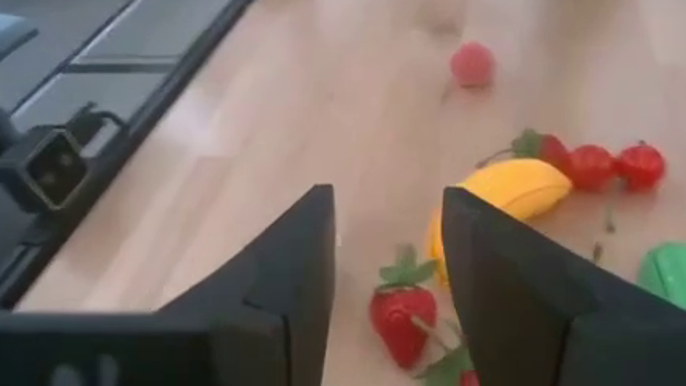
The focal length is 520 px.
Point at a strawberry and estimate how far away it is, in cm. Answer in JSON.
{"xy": [402, 304], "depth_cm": 23.7}
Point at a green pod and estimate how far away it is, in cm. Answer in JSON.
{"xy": [678, 275], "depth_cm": 22.5}
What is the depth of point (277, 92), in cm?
43.7
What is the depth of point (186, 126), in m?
0.43
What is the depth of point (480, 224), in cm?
8.6
